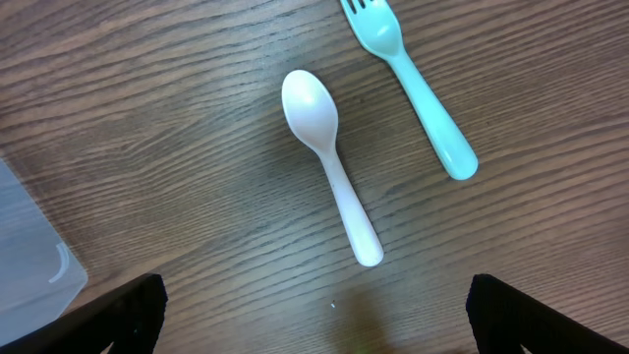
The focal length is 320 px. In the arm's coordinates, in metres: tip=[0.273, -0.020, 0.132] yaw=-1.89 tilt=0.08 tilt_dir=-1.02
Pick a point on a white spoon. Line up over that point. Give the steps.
White spoon: pixel (311, 113)
Going straight down, the gripper lands at: (302, 153)
Offset right in the image ≈ 0.006 m
Offset up in the image ≈ 0.030 m
Image right, in the arm's axes = (cos(yaw), sin(yaw)) = (cos(-1.89), sin(-1.89)) = (-0.314, -0.949)
Image up, in the arm's axes = (-sin(yaw), cos(yaw)) = (0.949, -0.314)
Move = offset right × image right + offset up × image up = 0.006 × (-0.314, -0.949) + 0.030 × (0.949, -0.314) = (0.027, -0.015) m
New position = tip + move = (0.273, -0.020) + (0.027, -0.015) = (0.300, -0.035) m
Distance to move = √(0.027² + (-0.015)²) = 0.031 m
Lined up before moving (within 0.02 m)? 0.031 ≥ 0.02, so no
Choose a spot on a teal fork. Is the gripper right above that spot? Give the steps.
Teal fork: pixel (371, 19)
Going straight down, the gripper lands at: (302, 153)
Offset right in the image ≈ 0.042 m
Offset up in the image ≈ 0.086 m
Image right, in the arm's axes = (cos(yaw), sin(yaw)) = (cos(-1.89), sin(-1.89)) = (-0.314, -0.949)
Image up, in the arm's axes = (-sin(yaw), cos(yaw)) = (0.949, -0.314)
Move = offset right × image right + offset up × image up = 0.042 × (-0.314, -0.949) + 0.086 × (0.949, -0.314) = (0.068, -0.067) m
New position = tip + move = (0.273, -0.020) + (0.068, -0.067) = (0.341, -0.087) m
Distance to move = √(0.068² + (-0.067)²) = 0.095 m
Lined up (within 0.02 m)? 0.095 ≥ 0.02, so no
